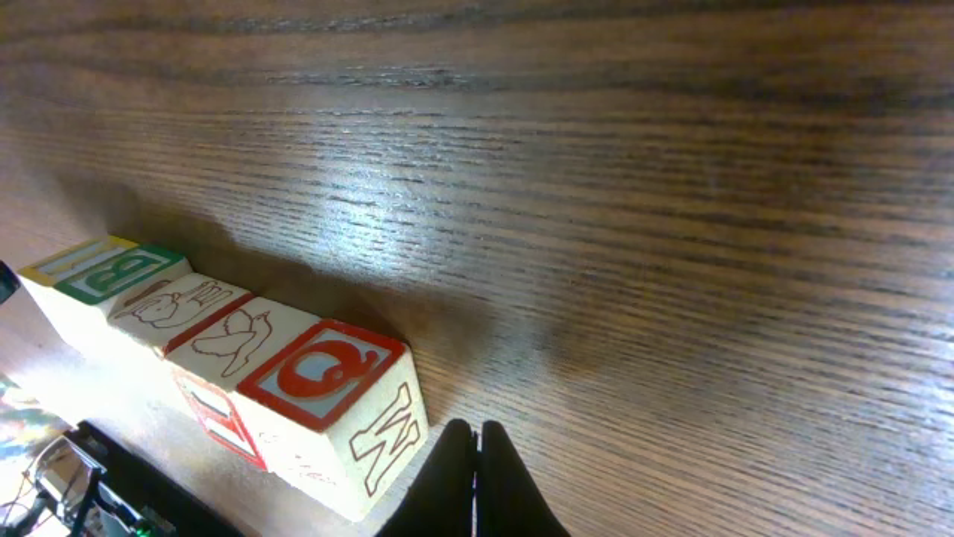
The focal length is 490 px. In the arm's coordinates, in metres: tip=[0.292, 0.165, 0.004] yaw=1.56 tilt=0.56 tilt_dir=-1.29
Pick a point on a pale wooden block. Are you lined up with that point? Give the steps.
Pale wooden block: pixel (346, 437)
Spot straight below the gripper: (507, 395)
Offset right in the picture ≈ -0.024 m
Offset up in the picture ≈ -0.002 m
Picture right, in the arm's axes = (cos(yaw), sin(yaw)) = (cos(1.56), sin(1.56)) = (0.011, 1.000)
Picture up, in the arm's axes = (-sin(yaw), cos(yaw)) = (-1.000, 0.011)
Move = offset right × picture right + offset up × picture up = -0.024 × (0.011, 1.000) + (-0.002) × (-1.000, 0.011) = (0.002, -0.024) m
Goal = tip + move = (0.292, 0.165) + (0.002, -0.024) = (0.294, 0.141) m
Length of the move = √(0.002² + (-0.024)²) = 0.024 m
Lined up (within 0.02 m)? 0.024 ≥ 0.02, so no
